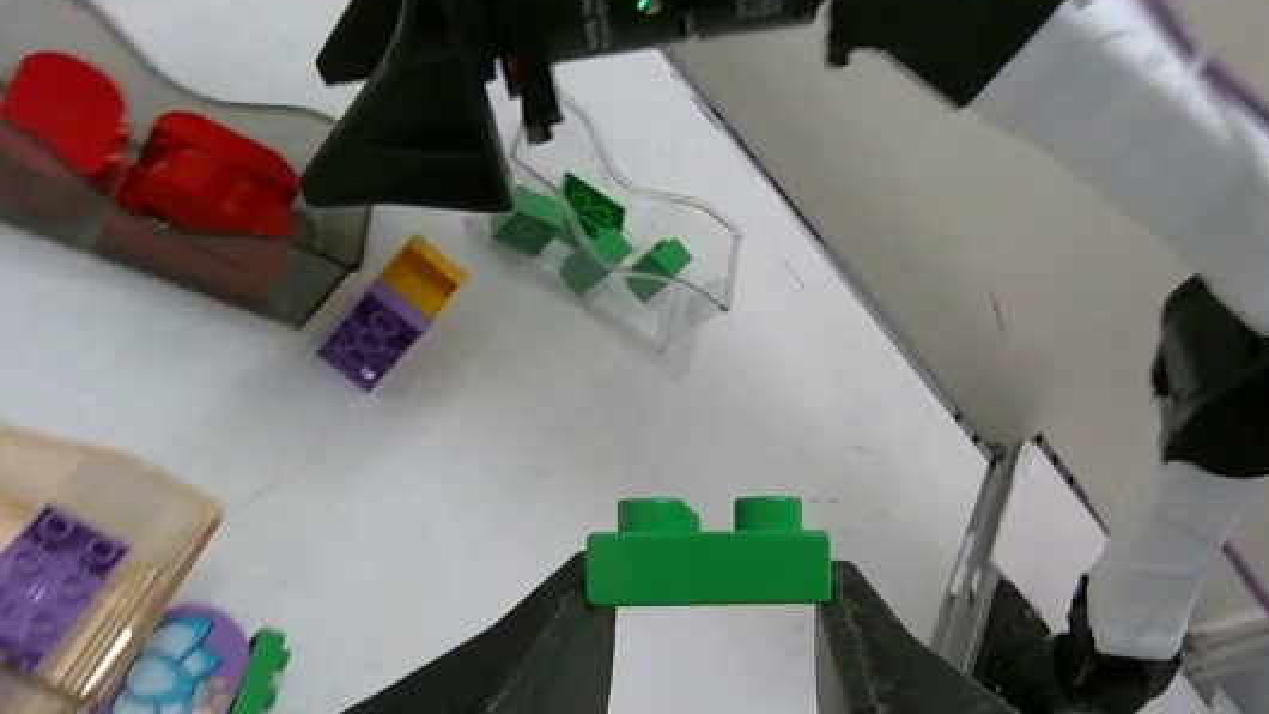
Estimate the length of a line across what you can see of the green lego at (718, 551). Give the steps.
True size ~ 3.2 cm
Edge pixels: (586, 554), (828, 549)
Apparent size = sqrt((828 - 586)**2 + (554 - 549)**2) = 242 px
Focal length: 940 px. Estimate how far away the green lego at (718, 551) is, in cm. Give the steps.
Depth = focal length * true size / apparent size = 940 * 3.2 / 242 = 12.4 cm
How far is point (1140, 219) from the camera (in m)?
0.399
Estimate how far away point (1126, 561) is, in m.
0.569
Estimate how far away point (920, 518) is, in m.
0.767
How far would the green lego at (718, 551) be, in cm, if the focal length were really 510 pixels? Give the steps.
Depth = focal length * true size / apparent size = 510 * 3.2 / 242 = 6.7 cm
